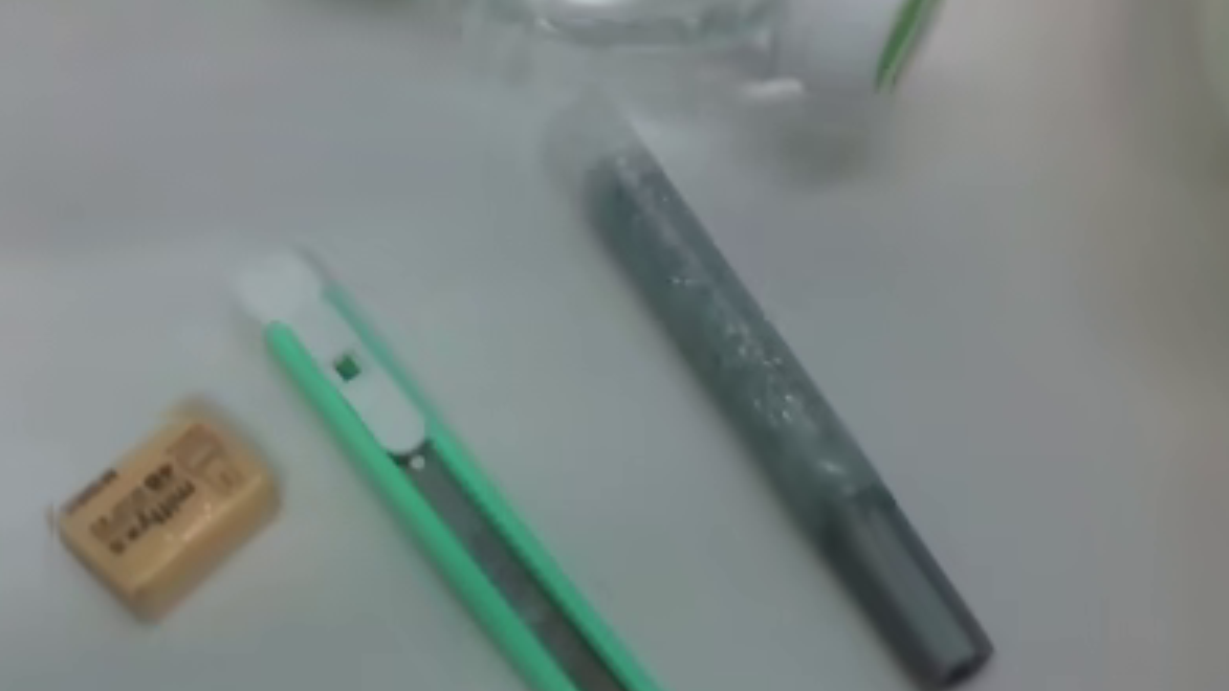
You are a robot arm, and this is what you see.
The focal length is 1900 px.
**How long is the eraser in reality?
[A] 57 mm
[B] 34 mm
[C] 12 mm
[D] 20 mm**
B

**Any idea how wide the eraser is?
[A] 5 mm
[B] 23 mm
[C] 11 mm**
B

